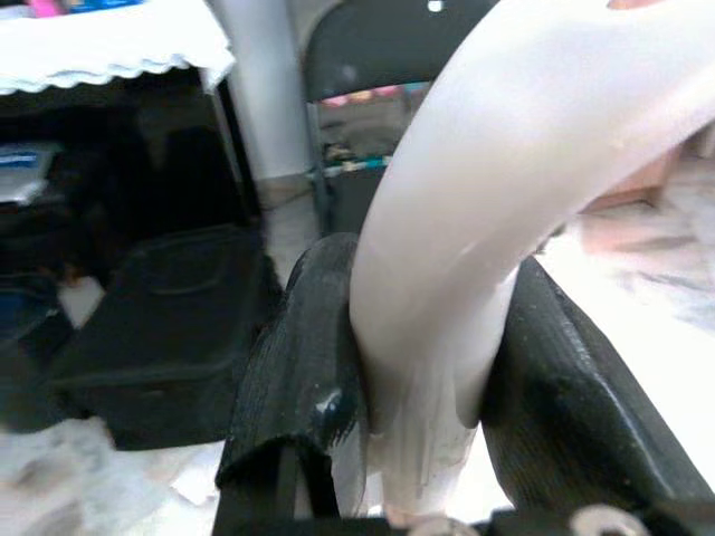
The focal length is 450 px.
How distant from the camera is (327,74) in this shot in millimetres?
872

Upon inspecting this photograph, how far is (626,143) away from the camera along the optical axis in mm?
62

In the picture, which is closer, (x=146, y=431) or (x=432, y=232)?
(x=432, y=232)

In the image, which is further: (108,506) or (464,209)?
(108,506)

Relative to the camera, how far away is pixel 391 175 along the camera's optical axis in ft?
0.225

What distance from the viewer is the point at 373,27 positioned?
0.870 metres

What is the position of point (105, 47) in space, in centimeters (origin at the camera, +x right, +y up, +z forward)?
(-47.7, 40.1, 84.5)

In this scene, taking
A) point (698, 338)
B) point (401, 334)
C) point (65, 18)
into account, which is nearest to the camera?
point (401, 334)

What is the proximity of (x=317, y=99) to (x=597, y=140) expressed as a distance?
87.8 centimetres

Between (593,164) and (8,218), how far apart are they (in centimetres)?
111.9

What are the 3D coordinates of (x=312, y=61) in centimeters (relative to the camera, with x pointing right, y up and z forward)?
(-9.2, 38.3, 86.8)

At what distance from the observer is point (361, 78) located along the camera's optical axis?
2.895 feet

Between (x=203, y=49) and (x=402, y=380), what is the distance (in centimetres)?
94.2

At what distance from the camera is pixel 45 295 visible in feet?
3.186

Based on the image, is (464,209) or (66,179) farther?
(66,179)

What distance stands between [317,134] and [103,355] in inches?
23.28

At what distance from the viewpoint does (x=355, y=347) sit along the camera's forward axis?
62mm

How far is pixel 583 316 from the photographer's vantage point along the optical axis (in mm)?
65

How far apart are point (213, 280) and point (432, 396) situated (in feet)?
3.186

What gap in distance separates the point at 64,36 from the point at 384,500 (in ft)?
3.376

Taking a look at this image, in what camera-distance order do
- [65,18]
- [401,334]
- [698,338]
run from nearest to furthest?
[401,334] → [65,18] → [698,338]

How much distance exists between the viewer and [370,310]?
0.062m

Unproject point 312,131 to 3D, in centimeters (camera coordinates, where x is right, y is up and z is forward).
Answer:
(-9.4, 25.7, 89.2)
